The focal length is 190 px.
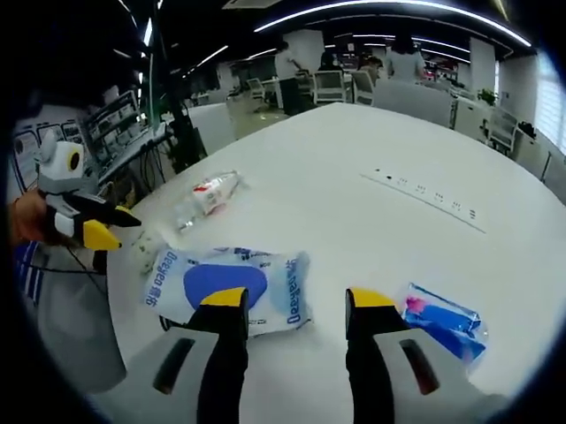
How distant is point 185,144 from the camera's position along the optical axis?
1.899 feet

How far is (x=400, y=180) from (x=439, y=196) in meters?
0.09

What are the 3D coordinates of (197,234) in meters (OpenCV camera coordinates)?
(-0.170, 0.049, 0.302)

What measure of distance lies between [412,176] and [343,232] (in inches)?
8.83

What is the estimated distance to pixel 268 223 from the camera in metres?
0.30

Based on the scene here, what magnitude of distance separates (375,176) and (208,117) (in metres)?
1.82

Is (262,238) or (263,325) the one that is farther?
(262,238)

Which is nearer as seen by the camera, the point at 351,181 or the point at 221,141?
the point at 351,181

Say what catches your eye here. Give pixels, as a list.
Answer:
- sachet [444,320]

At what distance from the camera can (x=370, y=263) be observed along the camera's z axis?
0.22 metres

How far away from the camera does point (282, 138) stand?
0.57 m

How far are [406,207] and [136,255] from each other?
18.09 inches

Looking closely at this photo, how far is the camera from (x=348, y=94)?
8.654ft

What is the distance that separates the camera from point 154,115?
0.38 m

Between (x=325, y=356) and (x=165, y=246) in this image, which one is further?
(x=165, y=246)

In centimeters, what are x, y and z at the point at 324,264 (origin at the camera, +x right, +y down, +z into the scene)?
(4.1, 7.4, 23.0)

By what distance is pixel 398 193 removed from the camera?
304 millimetres

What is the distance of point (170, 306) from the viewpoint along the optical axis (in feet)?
0.55
